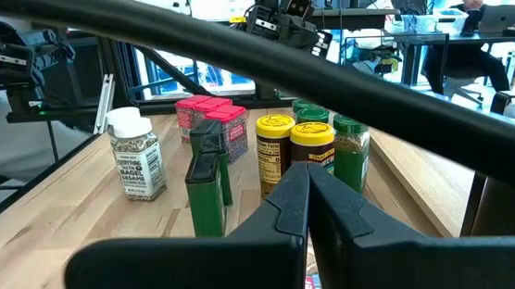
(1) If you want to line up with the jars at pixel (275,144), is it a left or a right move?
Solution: From what I can see, left.
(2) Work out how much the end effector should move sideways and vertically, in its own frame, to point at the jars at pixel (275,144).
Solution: The gripper should go 1.1 centimetres to the left and 9.1 centimetres down.
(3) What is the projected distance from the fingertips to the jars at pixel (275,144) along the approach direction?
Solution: Close to 22.5 centimetres.
